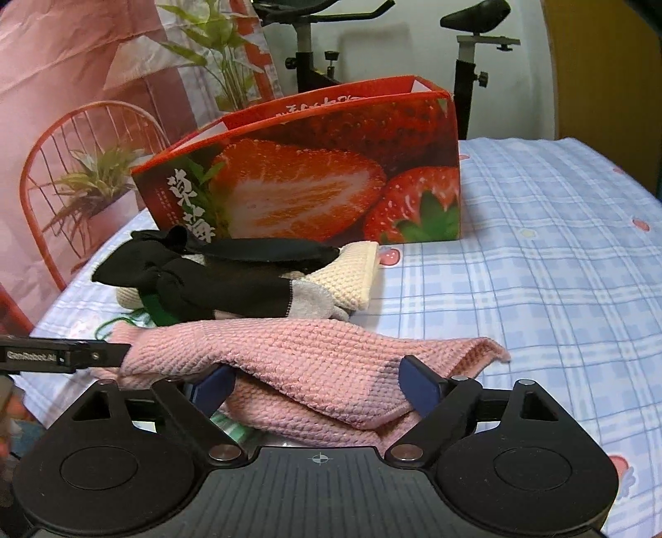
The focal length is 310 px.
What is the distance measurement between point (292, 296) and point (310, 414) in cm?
7.1

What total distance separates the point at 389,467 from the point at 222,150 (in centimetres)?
25.2

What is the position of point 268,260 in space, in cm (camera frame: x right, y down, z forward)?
(-3.2, -1.9, 20.0)

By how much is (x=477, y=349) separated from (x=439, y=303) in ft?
0.213

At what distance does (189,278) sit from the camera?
18.7 centimetres

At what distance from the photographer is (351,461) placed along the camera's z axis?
0.054 meters

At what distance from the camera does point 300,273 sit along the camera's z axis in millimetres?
203

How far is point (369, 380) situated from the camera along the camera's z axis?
124 mm

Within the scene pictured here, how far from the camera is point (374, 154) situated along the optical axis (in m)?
0.213

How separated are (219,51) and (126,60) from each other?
315 millimetres

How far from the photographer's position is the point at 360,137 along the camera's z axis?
206 millimetres

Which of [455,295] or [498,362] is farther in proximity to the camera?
[455,295]

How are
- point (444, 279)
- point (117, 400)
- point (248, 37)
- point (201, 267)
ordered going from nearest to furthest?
point (117, 400), point (201, 267), point (444, 279), point (248, 37)

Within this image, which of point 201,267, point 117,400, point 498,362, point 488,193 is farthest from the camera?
point 488,193

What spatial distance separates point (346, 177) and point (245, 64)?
0.883 meters

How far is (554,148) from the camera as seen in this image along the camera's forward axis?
1.187 ft

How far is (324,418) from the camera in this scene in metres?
0.124

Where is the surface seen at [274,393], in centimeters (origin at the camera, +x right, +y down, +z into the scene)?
(-1.9, 4.5, 12.8)

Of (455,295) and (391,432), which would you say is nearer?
(391,432)

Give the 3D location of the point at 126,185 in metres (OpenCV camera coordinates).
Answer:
(-0.450, -0.245, 0.601)

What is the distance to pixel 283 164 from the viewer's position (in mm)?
233

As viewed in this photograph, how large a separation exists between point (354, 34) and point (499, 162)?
3.616 ft
